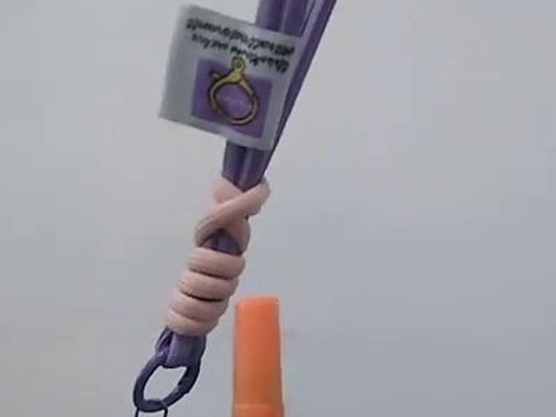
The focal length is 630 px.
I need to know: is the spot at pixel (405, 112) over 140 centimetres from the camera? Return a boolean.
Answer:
False
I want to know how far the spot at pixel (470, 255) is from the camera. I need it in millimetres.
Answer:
About 597 millimetres from the camera.
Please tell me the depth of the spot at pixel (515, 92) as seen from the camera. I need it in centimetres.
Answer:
Roughly 60.5 centimetres.
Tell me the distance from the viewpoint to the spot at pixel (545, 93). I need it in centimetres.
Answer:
It's about 59.8 centimetres away.
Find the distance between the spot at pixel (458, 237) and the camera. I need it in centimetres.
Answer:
About 60.1 centimetres from the camera.
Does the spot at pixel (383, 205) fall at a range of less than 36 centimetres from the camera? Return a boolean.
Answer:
False
